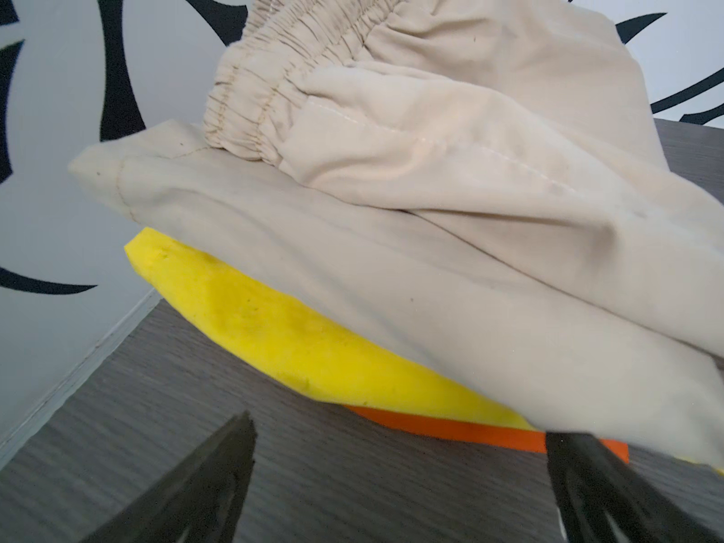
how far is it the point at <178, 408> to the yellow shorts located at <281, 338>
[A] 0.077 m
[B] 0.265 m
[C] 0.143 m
A
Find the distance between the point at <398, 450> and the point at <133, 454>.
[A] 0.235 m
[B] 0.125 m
B
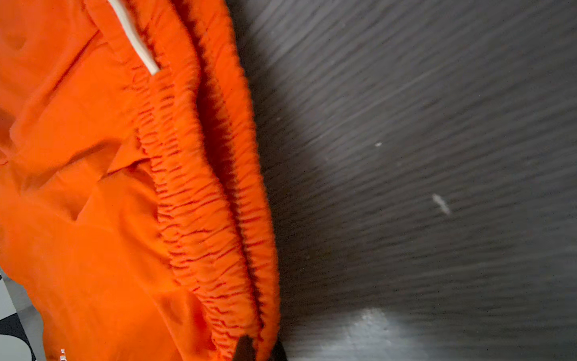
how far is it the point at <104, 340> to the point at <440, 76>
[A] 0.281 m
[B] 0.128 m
A
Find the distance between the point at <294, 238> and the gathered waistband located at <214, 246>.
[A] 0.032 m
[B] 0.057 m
A
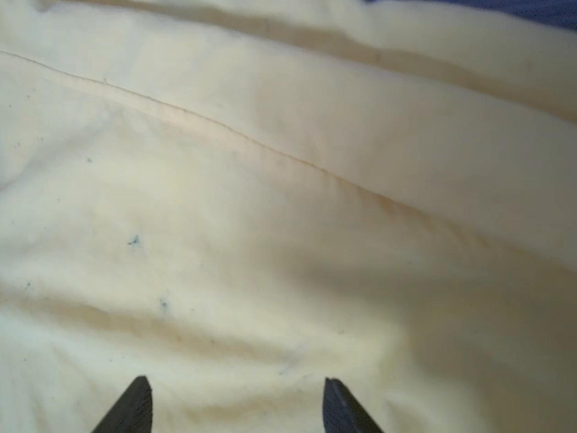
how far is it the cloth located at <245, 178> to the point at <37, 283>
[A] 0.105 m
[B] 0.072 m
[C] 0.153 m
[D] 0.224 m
C
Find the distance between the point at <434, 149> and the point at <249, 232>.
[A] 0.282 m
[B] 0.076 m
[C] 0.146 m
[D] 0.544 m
B
